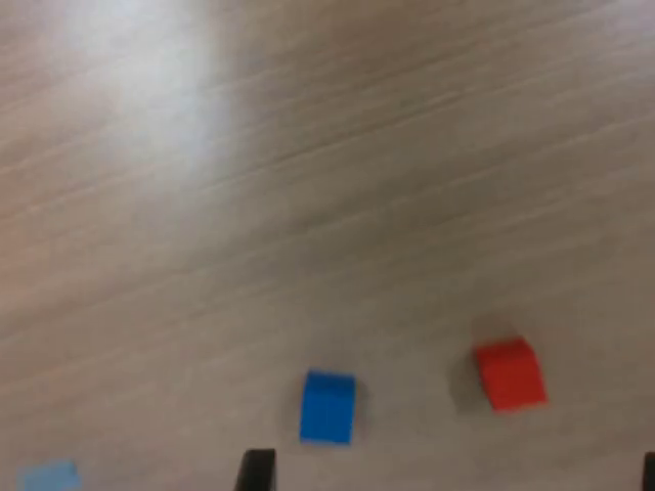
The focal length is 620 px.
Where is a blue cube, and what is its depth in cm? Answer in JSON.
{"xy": [329, 396], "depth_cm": 30.5}
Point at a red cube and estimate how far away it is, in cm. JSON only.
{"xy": [508, 365], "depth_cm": 30.0}
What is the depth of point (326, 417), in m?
0.30
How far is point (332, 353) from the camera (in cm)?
32.9
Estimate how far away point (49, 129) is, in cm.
31.8
